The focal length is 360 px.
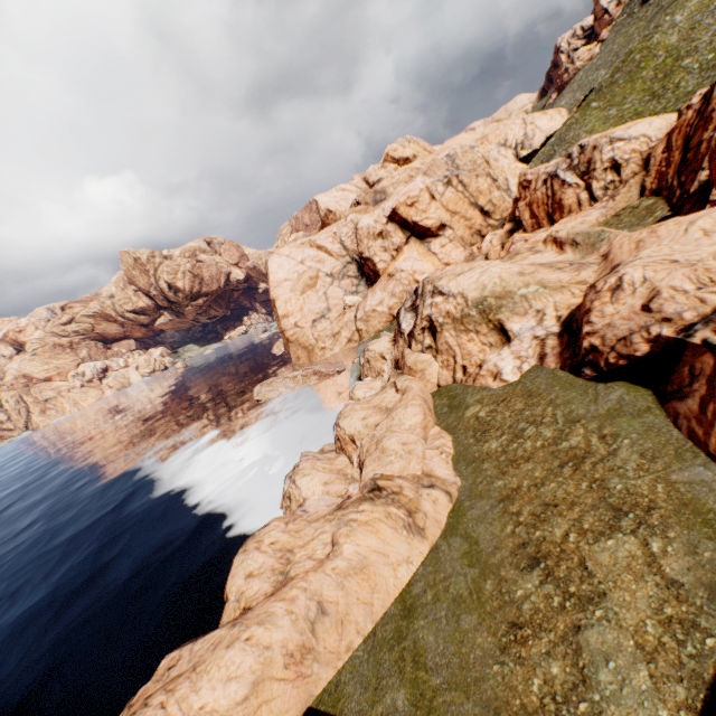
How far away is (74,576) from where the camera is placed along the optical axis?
25.7 metres

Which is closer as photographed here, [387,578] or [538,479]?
[387,578]

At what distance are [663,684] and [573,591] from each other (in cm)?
258

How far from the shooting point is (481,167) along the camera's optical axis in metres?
59.5

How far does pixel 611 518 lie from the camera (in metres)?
11.2

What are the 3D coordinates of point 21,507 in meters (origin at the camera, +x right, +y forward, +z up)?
(-42.93, 45.72, -19.07)

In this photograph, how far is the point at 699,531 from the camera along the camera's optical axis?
31.3ft

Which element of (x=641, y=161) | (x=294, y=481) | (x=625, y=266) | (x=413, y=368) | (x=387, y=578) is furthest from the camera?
(x=641, y=161)

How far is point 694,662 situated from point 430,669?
254 inches

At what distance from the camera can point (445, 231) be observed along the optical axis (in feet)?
192

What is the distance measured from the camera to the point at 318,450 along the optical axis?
2945 centimetres

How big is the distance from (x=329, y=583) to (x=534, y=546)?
22.5 feet

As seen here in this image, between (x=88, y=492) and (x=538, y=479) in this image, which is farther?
(x=88, y=492)

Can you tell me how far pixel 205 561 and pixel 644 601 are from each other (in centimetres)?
2169

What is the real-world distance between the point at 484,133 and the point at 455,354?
65998mm

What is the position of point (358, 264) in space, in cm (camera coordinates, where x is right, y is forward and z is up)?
(11, 6750, 1761)

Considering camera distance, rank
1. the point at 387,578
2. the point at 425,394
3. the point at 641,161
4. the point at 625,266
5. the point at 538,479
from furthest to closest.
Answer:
the point at 641,161 → the point at 425,394 → the point at 625,266 → the point at 538,479 → the point at 387,578

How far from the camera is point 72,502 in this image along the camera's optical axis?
1582 inches

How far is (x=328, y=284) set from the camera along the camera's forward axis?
67.6 meters

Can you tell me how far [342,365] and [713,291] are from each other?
40.7m

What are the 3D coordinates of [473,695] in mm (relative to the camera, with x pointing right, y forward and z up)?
(3047, 9422, -8877)

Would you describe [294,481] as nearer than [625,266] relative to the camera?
No

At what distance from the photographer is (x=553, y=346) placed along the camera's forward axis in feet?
64.6
